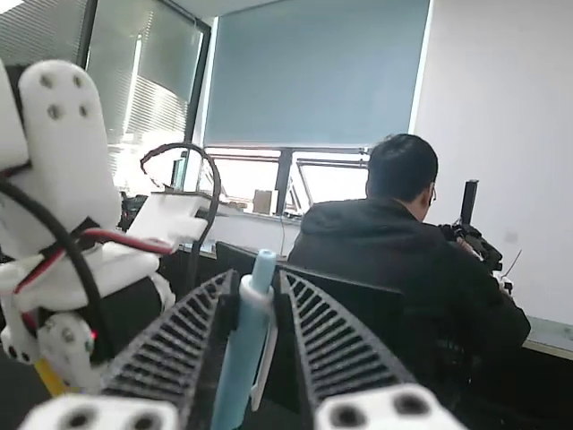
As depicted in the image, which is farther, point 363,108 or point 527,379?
point 363,108

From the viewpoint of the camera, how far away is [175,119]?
367.5cm

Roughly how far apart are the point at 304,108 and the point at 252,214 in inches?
34.71

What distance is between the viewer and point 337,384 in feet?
0.277

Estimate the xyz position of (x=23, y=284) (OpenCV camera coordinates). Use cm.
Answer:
(-12.8, 3.6, 20.2)

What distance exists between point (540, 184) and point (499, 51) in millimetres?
788

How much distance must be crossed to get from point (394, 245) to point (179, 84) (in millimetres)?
3276

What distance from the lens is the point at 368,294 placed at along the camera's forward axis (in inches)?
28.41

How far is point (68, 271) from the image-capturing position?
205 mm

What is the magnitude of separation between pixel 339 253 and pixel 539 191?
1.617m

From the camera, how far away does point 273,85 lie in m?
3.206

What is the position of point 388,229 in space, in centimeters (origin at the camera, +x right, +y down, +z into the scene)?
(23.8, 4.1, 90.5)

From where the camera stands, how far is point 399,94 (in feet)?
8.472

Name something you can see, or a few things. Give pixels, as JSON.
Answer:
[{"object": "light-blue pen", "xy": [246, 349]}]

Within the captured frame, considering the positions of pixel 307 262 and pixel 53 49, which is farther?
pixel 53 49

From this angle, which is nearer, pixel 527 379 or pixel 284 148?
pixel 527 379

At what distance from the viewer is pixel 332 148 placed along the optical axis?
2.822 m

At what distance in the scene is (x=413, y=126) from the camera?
246.6 cm
